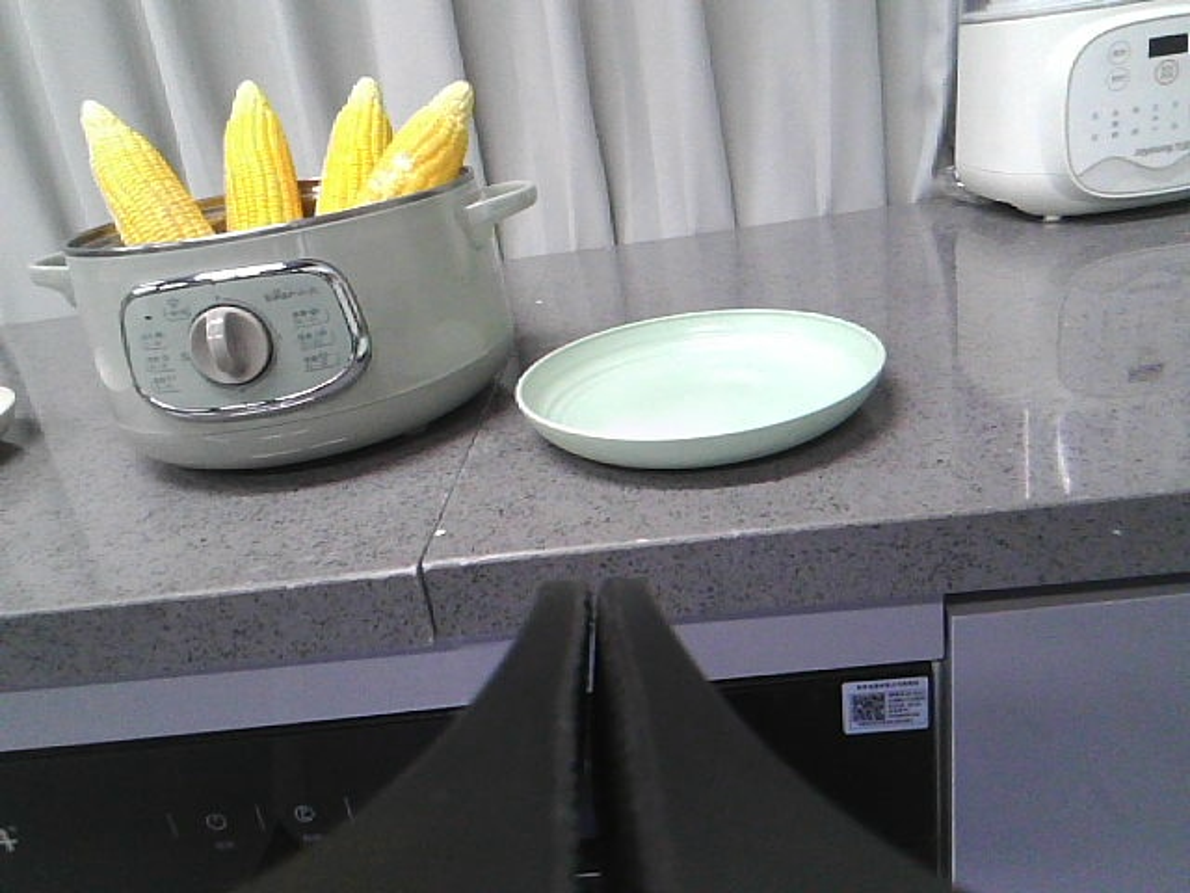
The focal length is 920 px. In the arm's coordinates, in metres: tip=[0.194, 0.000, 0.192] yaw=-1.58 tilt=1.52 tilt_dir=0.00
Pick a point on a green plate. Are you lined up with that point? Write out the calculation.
Green plate: at (705, 384)
Where the gripper would land if lowered vertically: below the image
Offset right in the image ≈ 0.053 m
Offset up in the image ≈ 0.399 m
Image right, in the arm's axes = (cos(yaw), sin(yaw)) = (cos(-1.58), sin(-1.58)) = (-0.009, -1.000)
Image up, in the arm's axes = (-sin(yaw), cos(yaw)) = (1.000, -0.009)
Move = offset right × image right + offset up × image up = 0.053 × (-0.009, -1.000) + 0.399 × (1.000, -0.009) = (0.399, -0.057) m
New position = tip + move = (0.194, 0.000) + (0.399, -0.057) = (0.593, -0.057) m
Length of the move = √(0.399² + (-0.057)²) = 0.403 m
Lined up (within 0.02 m)? 0.403 ≥ 0.02, so no
